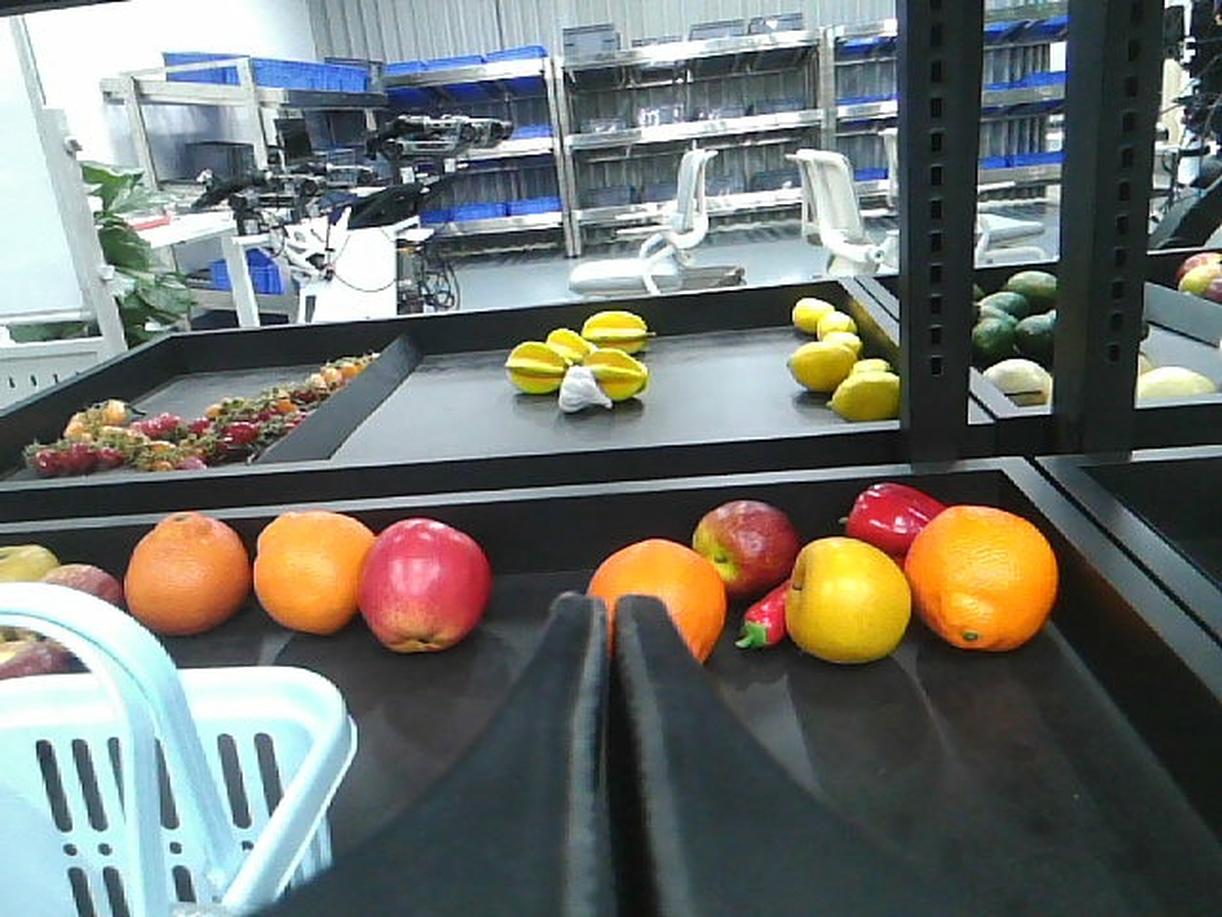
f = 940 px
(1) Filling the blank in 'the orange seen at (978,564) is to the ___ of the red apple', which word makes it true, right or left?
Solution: Right.
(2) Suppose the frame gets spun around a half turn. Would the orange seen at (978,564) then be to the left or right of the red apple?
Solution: Left.
